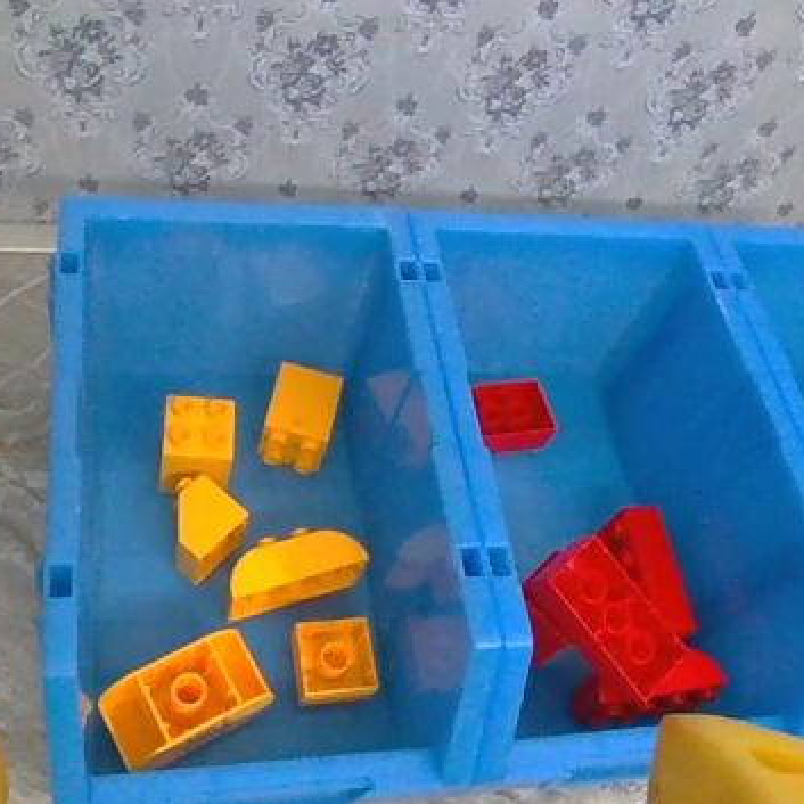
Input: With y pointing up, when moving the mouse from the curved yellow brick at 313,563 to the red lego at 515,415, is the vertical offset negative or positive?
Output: Positive.
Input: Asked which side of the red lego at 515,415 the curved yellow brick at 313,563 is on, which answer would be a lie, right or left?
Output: Right.
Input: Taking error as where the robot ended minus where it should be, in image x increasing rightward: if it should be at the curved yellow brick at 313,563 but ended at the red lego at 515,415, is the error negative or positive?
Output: Positive.
